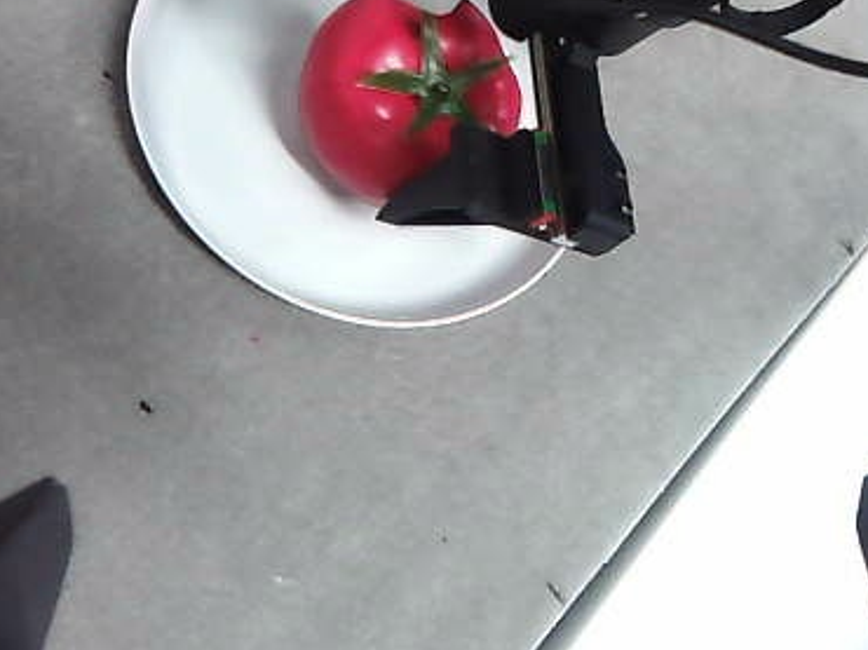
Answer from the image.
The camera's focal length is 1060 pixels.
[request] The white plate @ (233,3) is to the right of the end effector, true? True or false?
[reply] False
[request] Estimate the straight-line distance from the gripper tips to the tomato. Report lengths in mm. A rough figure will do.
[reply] The fingertips are 260 millimeters from the tomato.
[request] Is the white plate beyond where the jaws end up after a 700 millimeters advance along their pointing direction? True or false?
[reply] False
